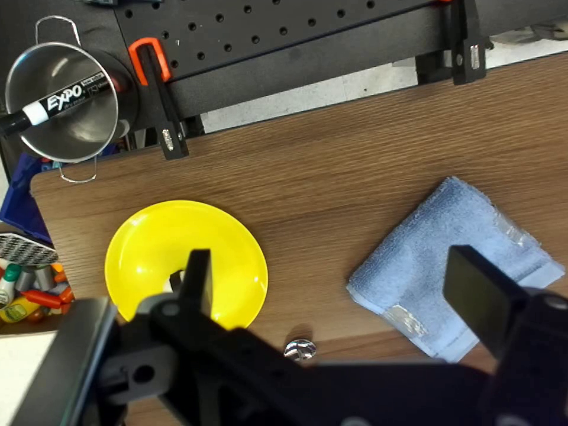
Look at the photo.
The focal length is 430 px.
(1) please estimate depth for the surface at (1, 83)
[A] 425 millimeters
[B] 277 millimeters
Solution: A
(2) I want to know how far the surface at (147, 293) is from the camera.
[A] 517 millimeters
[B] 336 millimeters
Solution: A
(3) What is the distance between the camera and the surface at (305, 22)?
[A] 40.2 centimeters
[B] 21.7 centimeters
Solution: A
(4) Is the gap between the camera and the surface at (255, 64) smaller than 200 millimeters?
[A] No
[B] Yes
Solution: A
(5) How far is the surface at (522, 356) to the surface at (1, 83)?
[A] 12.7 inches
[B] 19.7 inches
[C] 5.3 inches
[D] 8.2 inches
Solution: B
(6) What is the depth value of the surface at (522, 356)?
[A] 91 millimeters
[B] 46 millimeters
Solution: A
